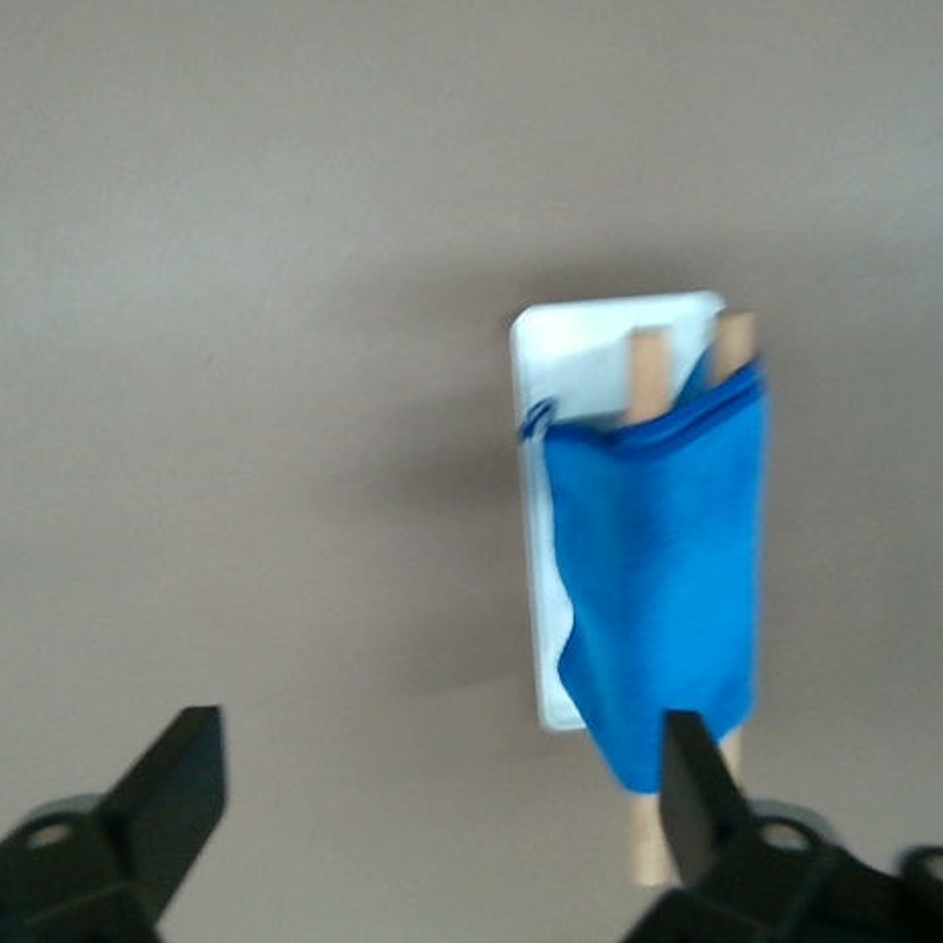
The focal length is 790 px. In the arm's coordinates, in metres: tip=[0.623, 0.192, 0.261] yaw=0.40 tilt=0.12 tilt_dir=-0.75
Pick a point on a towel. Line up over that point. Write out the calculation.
Towel: at (667, 578)
Spot straight below the gripper: (447, 486)
Error right in the image ~ 0.084 m
Error up in the image ~ -0.009 m
Image right, in the arm's axes = (cos(yaw), sin(yaw)) = (cos(0.40), sin(0.40)) = (0.921, 0.389)
Image up, in the arm's axes = (-sin(yaw), cos(yaw)) = (-0.389, 0.921)
Move = error right * image right + error up * image up = 0.084 * (0.921, 0.389) + (-0.009) * (-0.389, 0.921) = (0.081, 0.024) m
New position = tip + move = (0.623, 0.192) + (0.081, 0.024) = (0.704, 0.216) m
Distance to move = sqrt(0.081**2 + 0.024**2) = 0.084 m
Lined up before moving (within 0.02 m)? 0.084 >= 0.02, so no
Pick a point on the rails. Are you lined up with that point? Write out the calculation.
Rails: at (647, 368)
Spot straight below the gripper: (447, 486)
Error right in the image ~ 0.074 m
Error up in the image ~ 0.072 m
Image right, in the arm's axes = (cos(yaw), sin(yaw)) = (cos(0.40), sin(0.40)) = (0.921, 0.389)
Image up, in the arm's axes = (-sin(yaw), cos(yaw)) = (-0.389, 0.921)
Move = error right * image right + error up * image up = 0.074 * (0.921, 0.389) + 0.072 * (-0.389, 0.921) = (0.040, 0.095) m
New position = tip + move = (0.623, 0.192) + (0.040, 0.095) = (0.663, 0.287) m
Distance to move = sqrt(0.040**2 + 0.095**2) = 0.103 m
Lined up (within 0.02 m)? 0.103 >= 0.02, so no
